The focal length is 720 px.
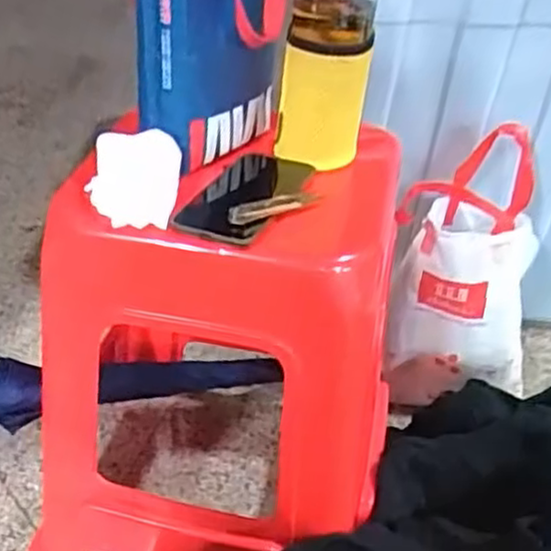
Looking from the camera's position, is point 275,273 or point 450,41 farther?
point 450,41

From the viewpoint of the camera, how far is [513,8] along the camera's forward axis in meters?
0.996

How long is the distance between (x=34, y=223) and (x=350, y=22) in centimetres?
94.4

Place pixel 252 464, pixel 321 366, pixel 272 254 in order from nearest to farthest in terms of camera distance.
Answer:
pixel 272 254
pixel 321 366
pixel 252 464

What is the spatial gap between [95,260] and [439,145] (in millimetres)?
689

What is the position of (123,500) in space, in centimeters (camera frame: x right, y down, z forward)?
(-16.4, 24.4, 74.4)

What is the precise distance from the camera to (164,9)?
61.1 cm

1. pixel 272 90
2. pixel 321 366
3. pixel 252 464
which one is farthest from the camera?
pixel 252 464

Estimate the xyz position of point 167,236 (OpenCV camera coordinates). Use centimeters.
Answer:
(-9.3, -3.3, 61.4)

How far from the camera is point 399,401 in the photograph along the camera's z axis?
1149mm

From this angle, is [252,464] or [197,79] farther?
[252,464]

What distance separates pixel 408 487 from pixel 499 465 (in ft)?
0.321

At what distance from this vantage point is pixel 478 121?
3.693ft

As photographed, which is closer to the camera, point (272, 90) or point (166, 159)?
point (166, 159)

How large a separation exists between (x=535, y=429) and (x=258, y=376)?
37.5 cm

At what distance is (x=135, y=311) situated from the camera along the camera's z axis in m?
0.633

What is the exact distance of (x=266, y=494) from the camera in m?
0.988

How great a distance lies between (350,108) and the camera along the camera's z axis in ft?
2.246

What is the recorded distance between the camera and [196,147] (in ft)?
2.286

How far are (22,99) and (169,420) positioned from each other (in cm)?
112.6

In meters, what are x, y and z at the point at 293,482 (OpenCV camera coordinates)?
(0.019, 0.207, 0.709)

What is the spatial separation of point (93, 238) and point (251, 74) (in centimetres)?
22.6

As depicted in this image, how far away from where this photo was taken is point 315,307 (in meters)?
0.639
